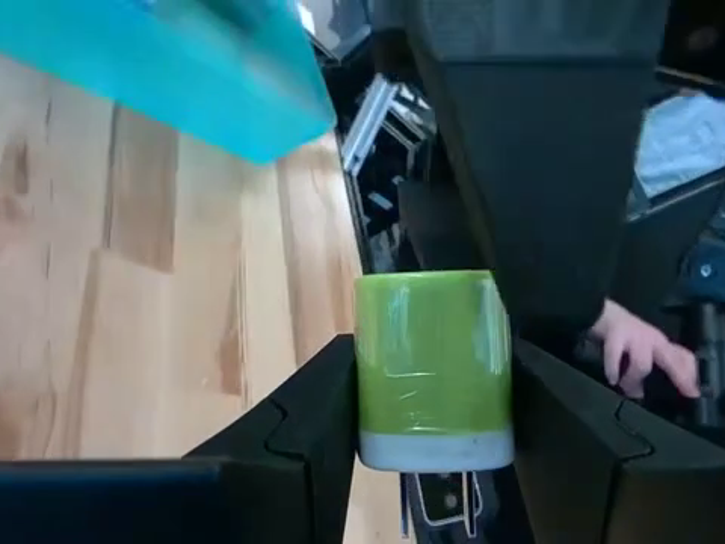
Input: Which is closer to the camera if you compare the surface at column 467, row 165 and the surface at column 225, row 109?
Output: The surface at column 467, row 165
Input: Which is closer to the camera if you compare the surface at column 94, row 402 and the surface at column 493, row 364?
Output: The surface at column 493, row 364
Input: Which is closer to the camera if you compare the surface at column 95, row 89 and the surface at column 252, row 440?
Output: The surface at column 252, row 440
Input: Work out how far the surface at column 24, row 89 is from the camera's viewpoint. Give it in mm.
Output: 256 millimeters
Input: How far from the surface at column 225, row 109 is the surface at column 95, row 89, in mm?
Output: 75 millimeters
